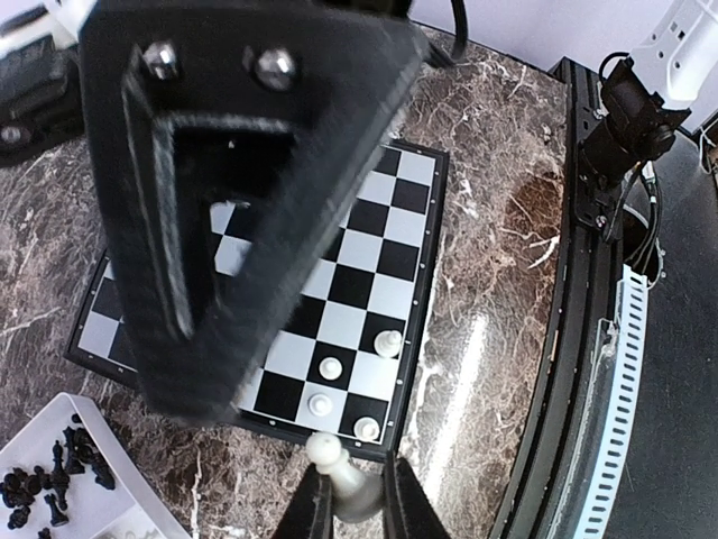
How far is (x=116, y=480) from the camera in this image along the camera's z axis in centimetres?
23.9

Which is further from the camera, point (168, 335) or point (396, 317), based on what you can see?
point (396, 317)

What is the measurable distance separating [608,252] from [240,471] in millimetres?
411

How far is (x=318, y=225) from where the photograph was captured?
0.203ft

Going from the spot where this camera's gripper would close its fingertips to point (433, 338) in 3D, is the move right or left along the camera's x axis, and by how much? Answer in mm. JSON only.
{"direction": "right", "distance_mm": 66}

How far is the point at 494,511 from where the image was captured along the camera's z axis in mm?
258

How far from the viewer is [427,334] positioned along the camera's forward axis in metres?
0.31

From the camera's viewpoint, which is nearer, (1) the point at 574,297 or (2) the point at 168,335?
(2) the point at 168,335

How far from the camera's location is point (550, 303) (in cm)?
32.5

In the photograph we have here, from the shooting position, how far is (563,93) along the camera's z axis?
434 millimetres

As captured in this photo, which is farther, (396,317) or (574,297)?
(574,297)

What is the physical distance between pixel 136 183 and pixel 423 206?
293 mm

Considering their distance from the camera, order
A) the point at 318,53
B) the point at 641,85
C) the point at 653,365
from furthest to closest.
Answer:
1. the point at 653,365
2. the point at 641,85
3. the point at 318,53

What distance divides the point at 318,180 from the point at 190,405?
0.04 meters

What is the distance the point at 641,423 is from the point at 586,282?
158 mm

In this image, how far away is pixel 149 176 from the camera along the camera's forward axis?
61 mm

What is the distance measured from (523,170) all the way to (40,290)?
50.8 centimetres

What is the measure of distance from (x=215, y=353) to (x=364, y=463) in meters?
0.24

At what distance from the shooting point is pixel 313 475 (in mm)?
81

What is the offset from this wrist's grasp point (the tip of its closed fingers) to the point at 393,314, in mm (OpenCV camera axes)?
(31, -20, 201)

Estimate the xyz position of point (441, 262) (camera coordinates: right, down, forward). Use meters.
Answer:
(0.080, -0.008, 0.330)

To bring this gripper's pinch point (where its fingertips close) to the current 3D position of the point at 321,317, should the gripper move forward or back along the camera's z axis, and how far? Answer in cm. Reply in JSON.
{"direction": "forward", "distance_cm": 19.5}

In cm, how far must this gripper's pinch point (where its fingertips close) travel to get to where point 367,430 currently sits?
17.6

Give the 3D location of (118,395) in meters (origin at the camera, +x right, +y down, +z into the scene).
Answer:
(-0.190, 0.103, 0.267)

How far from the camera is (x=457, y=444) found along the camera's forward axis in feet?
0.91

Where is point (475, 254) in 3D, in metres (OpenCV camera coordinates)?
(0.113, -0.015, 0.336)

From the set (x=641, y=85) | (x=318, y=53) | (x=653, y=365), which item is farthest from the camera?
(x=653, y=365)
